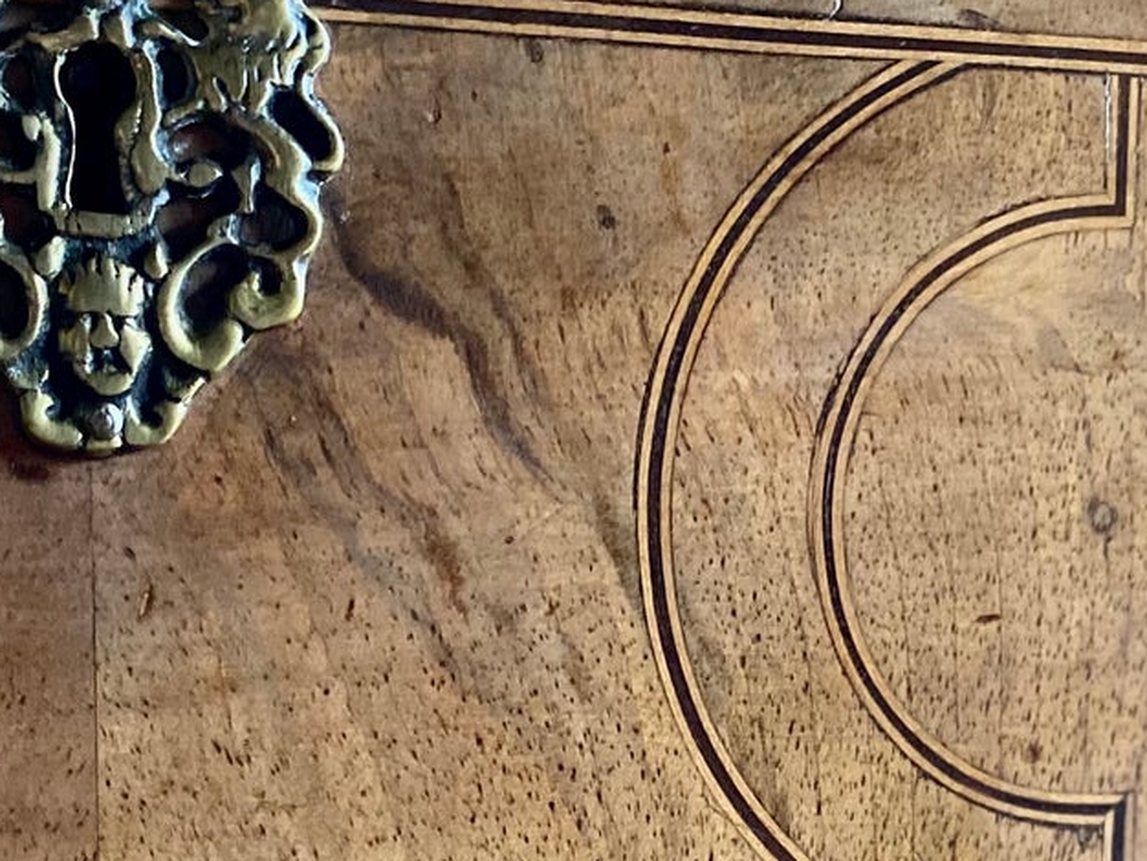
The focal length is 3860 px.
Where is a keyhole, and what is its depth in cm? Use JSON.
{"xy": [96, 125], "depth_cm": 49.3}
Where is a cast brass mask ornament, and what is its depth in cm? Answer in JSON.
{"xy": [101, 143], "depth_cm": 49.3}
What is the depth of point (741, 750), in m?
0.535
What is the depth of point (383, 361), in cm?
50.8
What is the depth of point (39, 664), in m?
0.497
